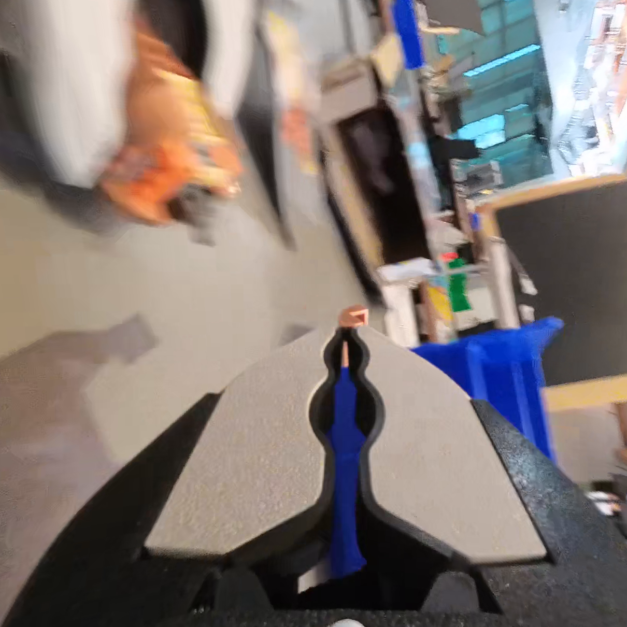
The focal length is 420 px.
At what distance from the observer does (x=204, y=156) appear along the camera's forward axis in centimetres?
16.4

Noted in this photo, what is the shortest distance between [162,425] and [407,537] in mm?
153

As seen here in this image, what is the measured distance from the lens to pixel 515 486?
0.228 ft

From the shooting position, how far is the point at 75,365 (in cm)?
16.2

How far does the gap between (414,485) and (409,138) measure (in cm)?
55.8

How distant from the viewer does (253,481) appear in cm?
7.3

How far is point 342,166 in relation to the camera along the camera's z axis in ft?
1.720

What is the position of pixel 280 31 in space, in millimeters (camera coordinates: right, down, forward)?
(-19, -182, 298)

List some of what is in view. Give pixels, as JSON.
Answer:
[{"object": "small brown brick", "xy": [352, 317]}]

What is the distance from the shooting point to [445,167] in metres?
4.358

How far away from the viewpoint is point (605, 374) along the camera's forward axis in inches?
22.54

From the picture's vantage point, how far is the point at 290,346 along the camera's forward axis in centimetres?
11.4

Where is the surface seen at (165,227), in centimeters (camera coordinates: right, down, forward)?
(-7.4, -4.2, 22.4)

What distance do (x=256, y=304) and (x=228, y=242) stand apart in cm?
4.3

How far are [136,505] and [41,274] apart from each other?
122 mm
